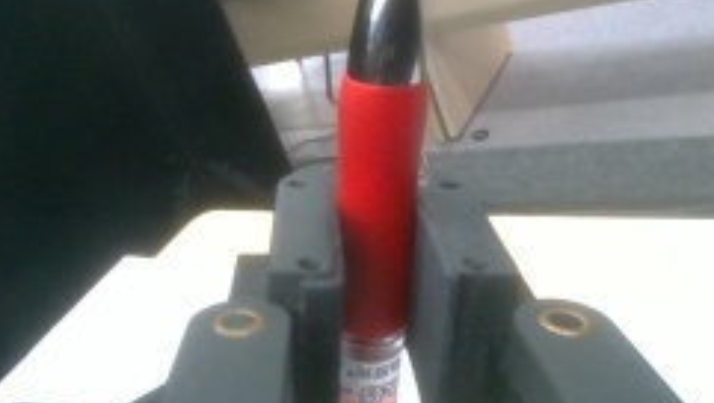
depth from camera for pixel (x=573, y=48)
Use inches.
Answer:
around 84.6 in
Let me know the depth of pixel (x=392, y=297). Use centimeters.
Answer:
around 9.1 cm
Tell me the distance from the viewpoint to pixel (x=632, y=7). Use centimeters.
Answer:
around 226.2 cm
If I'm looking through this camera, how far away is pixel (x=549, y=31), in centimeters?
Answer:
around 233.1 cm
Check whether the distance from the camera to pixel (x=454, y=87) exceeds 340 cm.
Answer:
no
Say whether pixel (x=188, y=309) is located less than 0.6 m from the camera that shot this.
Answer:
yes
